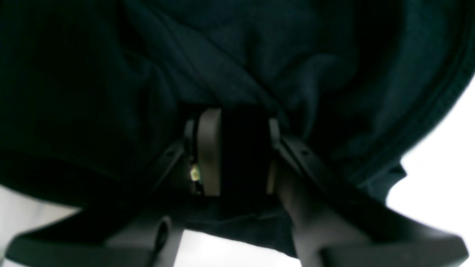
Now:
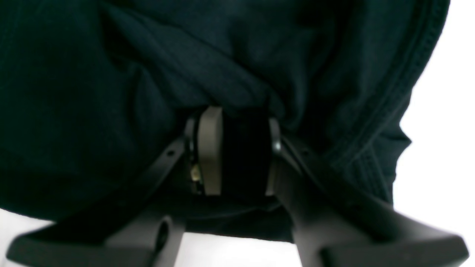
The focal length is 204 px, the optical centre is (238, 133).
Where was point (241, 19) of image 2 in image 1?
moved
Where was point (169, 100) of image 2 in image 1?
moved
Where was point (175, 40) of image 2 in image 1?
moved
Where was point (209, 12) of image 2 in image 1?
moved
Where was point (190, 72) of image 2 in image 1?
moved
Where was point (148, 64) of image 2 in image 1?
moved
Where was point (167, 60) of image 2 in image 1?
moved
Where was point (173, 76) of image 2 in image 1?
moved
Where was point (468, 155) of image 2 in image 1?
out of view
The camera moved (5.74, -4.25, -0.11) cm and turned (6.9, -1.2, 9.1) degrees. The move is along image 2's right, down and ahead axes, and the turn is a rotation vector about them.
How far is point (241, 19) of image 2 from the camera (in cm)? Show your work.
Match in image 1: it moved, so can't triangulate
Depth by eye: about 10.1 cm
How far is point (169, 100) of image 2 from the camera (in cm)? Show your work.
Match in image 1: it moved, so can't triangulate
Depth by eye: about 11.0 cm
